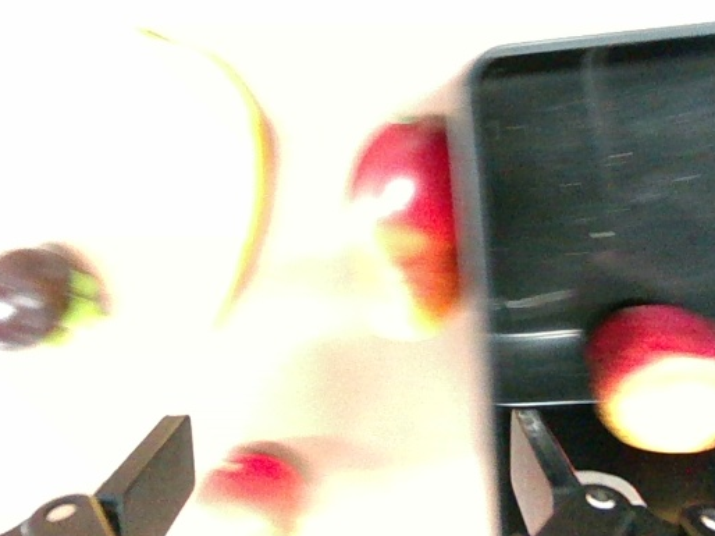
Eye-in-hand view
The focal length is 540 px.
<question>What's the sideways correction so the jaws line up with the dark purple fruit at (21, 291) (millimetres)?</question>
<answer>About 198 millimetres left, I think.</answer>
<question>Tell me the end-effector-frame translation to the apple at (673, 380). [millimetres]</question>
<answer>The fingertips will meet the apple at (673, 380) after a gripper-frame move of 147 millimetres right, 23 millimetres down and 91 millimetres forward.</answer>
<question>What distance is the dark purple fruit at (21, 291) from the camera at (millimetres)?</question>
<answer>The dark purple fruit at (21, 291) sits about 302 millimetres away.</answer>
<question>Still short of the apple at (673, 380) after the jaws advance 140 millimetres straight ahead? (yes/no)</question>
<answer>No</answer>
